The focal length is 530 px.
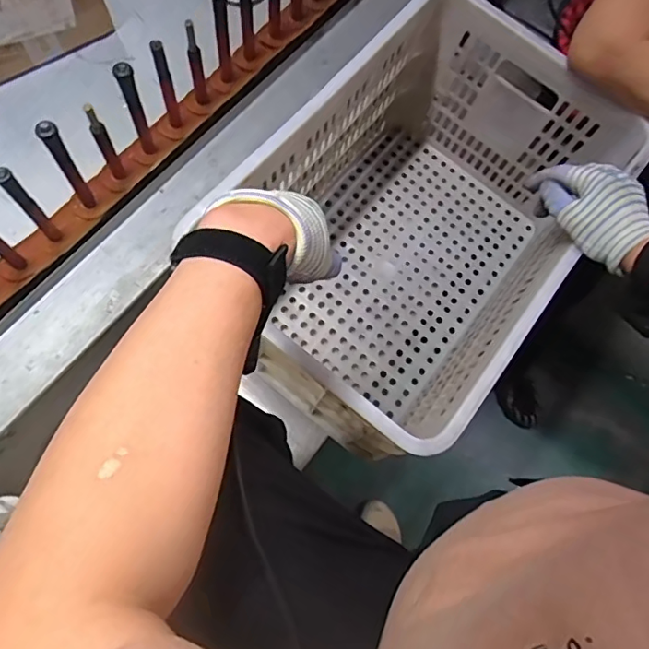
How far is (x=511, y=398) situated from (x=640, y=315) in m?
0.835

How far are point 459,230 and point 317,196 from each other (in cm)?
23.7

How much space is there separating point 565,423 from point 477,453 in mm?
239

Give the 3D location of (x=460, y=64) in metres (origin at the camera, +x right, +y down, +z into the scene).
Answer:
(0.190, -0.362, 0.728)

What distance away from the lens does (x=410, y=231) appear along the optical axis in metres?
0.848

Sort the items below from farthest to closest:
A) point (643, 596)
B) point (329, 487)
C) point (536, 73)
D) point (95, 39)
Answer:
point (329, 487)
point (95, 39)
point (536, 73)
point (643, 596)

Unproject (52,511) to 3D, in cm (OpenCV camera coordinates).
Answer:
(-11.6, 7.9, 22.7)

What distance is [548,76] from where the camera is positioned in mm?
646

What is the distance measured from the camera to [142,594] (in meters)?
0.226

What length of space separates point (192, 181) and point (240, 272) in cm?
43.7

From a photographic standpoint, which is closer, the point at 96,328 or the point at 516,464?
the point at 96,328

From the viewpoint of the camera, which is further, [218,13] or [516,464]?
[516,464]

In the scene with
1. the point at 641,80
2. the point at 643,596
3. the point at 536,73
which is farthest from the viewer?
the point at 536,73

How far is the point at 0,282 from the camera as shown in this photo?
60.7 centimetres

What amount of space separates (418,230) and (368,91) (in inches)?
9.52

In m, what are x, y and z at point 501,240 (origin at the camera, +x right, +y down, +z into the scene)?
(0.288, -0.138, 0.858)

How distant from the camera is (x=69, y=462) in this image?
0.777ft

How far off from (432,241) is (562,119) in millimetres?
253

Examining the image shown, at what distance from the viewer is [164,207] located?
672 mm

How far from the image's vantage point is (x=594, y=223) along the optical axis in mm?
553

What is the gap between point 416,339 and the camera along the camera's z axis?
81.2 cm

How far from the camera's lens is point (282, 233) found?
0.327 m
